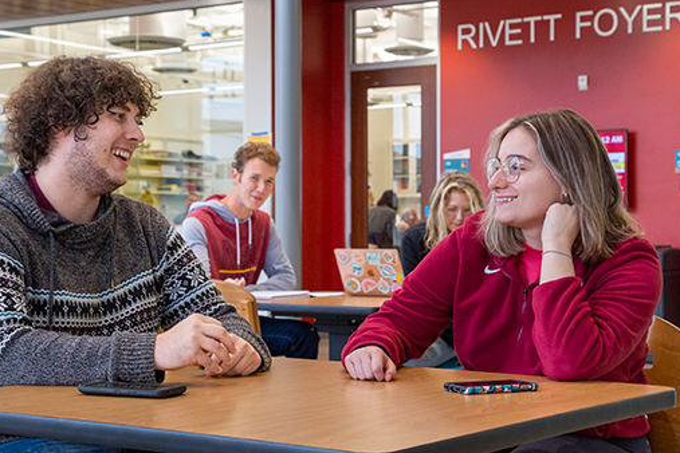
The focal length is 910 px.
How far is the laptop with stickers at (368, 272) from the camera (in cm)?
434.4
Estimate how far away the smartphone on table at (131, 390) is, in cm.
161.5
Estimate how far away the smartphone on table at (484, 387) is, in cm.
166.1
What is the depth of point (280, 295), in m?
4.328
